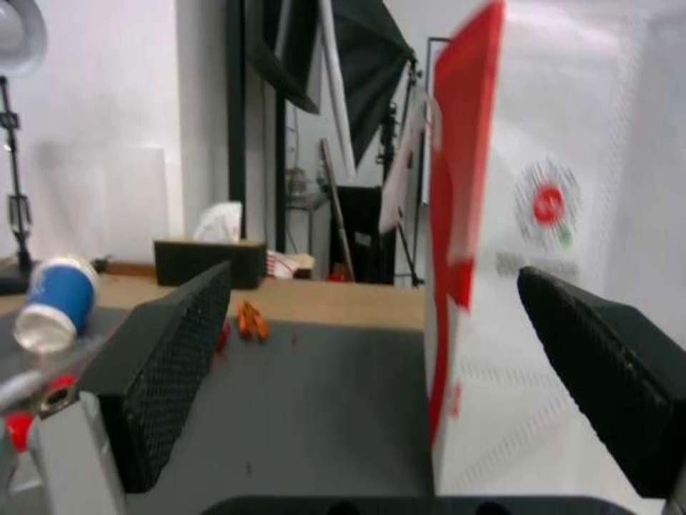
Pixel (x=511, y=305) is at a depth of 25 centimeters.
The bag located at (x=558, y=249) is at a depth of 24 centimeters.
Pixel (x=592, y=157) is at a depth of 23 centimeters.
Pixel (x=649, y=135) is at a depth of 21 centimeters.
Pixel (x=553, y=332) is at a depth of 10 centimeters.
Pixel (x=139, y=174) is at a depth of 82 centimeters.
The distance between the lens and pixel (x=250, y=218) is 116 centimeters.
